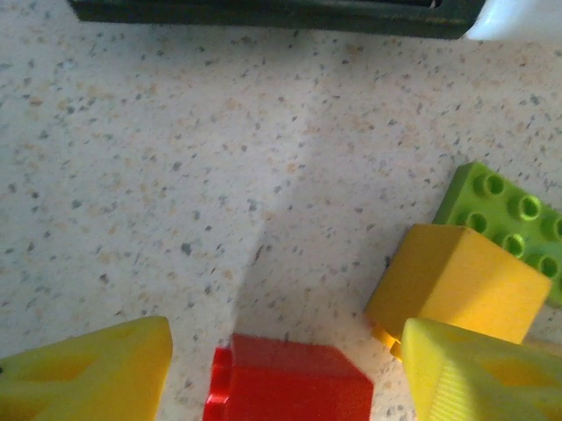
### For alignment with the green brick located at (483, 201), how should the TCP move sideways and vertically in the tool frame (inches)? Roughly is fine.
right: 3 in / up: 1 in

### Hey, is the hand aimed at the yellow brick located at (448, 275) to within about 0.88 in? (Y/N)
N

